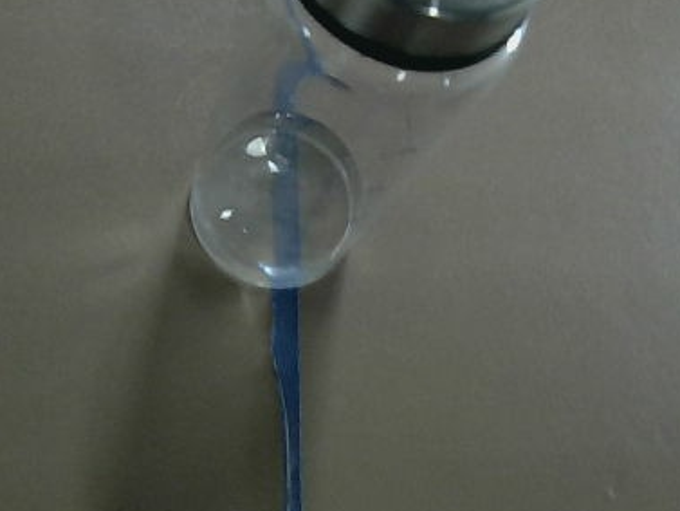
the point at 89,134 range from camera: 29.0 cm.
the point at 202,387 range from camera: 27.8 cm.
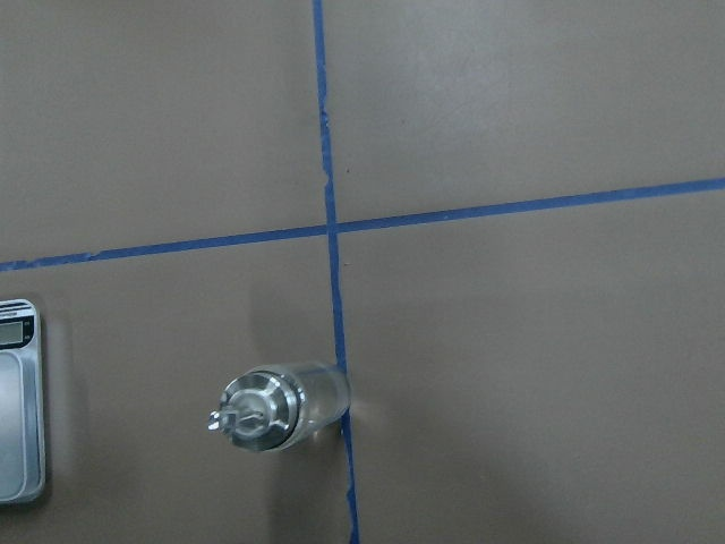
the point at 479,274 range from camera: 49.5 cm.
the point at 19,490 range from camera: 51.5 cm.
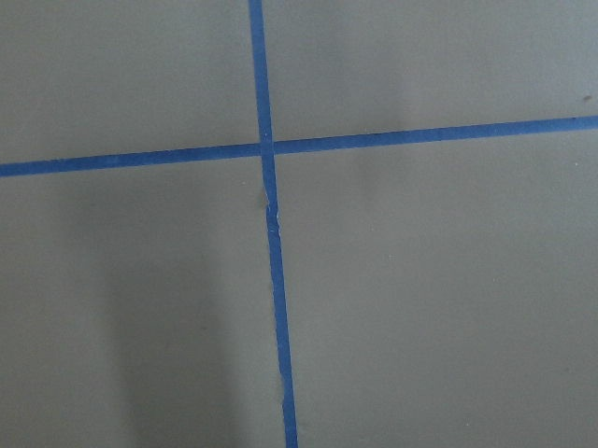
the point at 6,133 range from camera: 33.3 cm.
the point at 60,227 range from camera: 33.9 cm.
